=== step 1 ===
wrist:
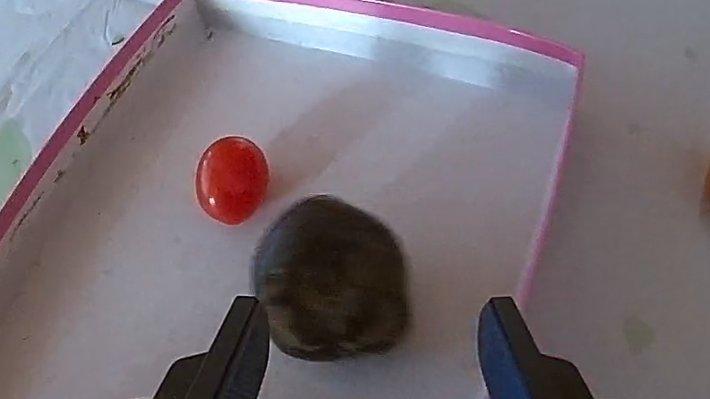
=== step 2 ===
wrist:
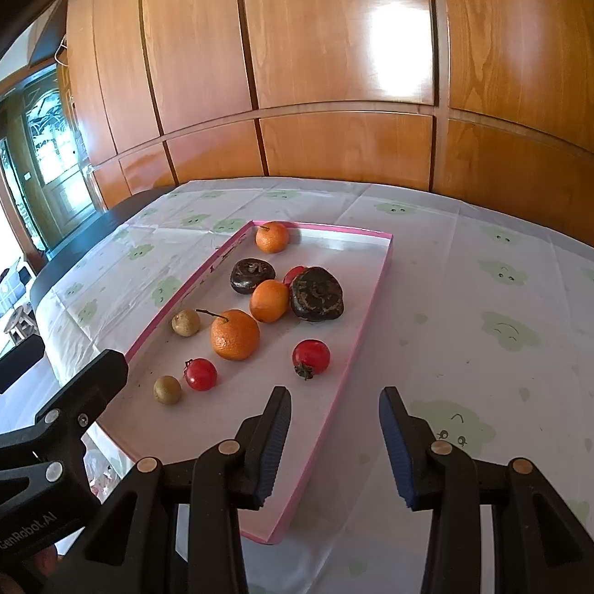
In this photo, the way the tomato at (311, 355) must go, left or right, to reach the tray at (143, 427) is left.
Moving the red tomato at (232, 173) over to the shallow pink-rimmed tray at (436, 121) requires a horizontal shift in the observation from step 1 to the right.
